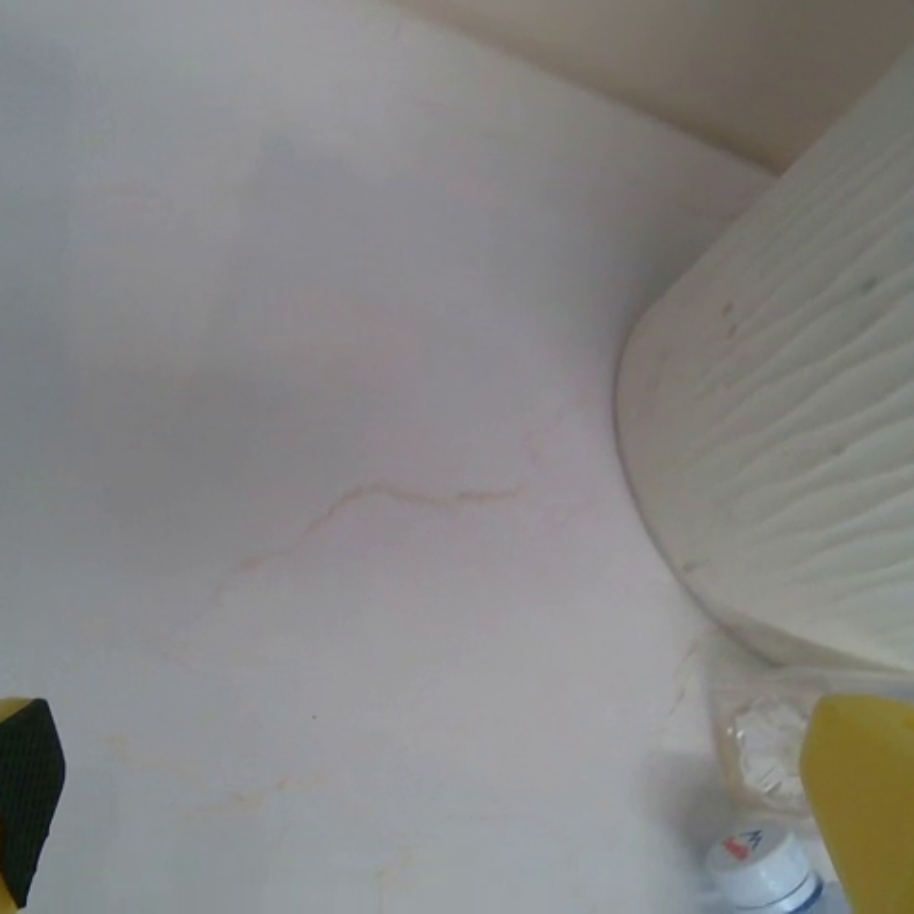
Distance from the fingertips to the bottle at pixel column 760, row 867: 0.22 m.
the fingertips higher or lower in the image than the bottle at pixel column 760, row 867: Higher.
